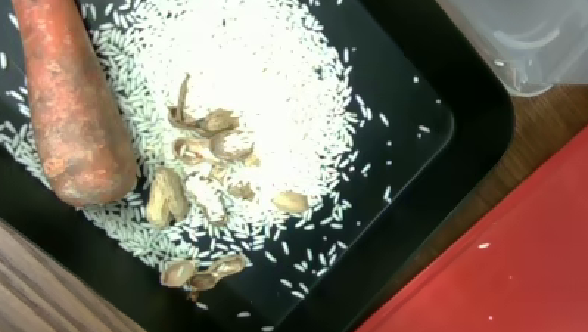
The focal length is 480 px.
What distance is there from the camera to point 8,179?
0.216m

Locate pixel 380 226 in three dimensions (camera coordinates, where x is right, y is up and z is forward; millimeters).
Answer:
(46, -32, 247)

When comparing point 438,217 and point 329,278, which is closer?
point 438,217

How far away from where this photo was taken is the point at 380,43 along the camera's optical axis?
0.244 m

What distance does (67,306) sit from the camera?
0.771ft

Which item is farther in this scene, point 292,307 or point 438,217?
point 292,307

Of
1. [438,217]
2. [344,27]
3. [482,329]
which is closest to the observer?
[438,217]

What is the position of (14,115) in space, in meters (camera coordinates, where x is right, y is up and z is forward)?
(-0.123, 0.022, 0.223)

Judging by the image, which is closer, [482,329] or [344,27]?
[344,27]

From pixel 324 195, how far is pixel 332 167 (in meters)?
0.015

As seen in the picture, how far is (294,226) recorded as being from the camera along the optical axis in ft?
0.803

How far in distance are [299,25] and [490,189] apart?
5.37 inches

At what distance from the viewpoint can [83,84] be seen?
7.86 inches

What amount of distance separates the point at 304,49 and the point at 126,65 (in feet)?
0.271

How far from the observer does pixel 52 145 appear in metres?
0.195

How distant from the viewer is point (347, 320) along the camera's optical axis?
0.213m

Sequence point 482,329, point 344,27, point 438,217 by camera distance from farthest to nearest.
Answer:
point 482,329 → point 344,27 → point 438,217

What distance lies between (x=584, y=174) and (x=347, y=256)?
0.150m

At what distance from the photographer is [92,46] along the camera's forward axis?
214 millimetres

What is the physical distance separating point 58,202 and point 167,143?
5.6cm

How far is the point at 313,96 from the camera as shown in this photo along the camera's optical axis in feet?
0.789

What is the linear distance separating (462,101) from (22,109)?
0.207 m

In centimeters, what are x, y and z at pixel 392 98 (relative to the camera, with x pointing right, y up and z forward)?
(5.1, 3.5, 24.7)
